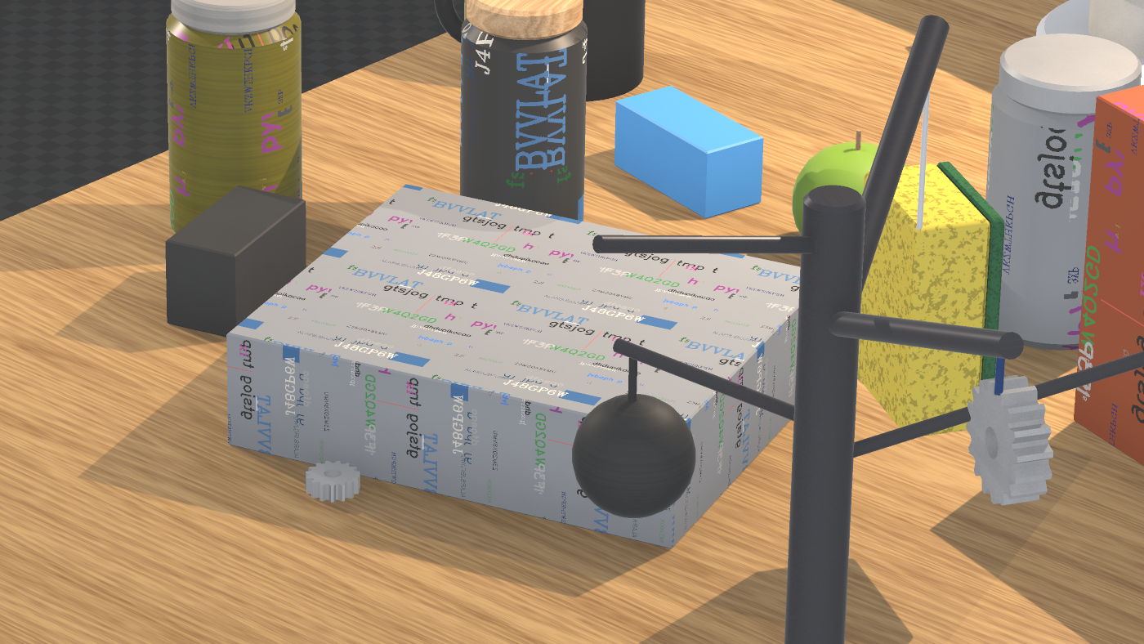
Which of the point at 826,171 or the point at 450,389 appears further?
the point at 826,171

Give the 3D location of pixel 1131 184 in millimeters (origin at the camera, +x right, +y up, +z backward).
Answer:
(247, 61, -2158)

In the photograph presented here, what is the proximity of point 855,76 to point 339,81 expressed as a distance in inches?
10.73

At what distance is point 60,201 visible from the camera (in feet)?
7.978

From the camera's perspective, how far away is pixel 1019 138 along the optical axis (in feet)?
7.409

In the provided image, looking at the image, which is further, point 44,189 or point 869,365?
point 44,189

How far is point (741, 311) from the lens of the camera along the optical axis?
7.233ft

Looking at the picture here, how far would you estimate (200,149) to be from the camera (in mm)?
2352

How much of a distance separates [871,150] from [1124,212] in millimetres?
226

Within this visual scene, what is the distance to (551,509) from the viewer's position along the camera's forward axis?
7.020 ft

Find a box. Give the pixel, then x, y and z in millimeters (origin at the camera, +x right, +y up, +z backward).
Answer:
(234, 259), at (-157, 29, -2278)

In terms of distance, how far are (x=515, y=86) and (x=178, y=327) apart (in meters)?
0.199

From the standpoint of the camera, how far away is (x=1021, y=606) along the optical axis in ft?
6.831

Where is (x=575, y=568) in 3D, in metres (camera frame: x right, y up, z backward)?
(0.002, -0.106, -2.105)

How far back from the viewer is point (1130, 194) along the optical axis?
2.160 meters

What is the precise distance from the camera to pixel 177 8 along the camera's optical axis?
2.334m

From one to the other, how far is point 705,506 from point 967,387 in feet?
0.485
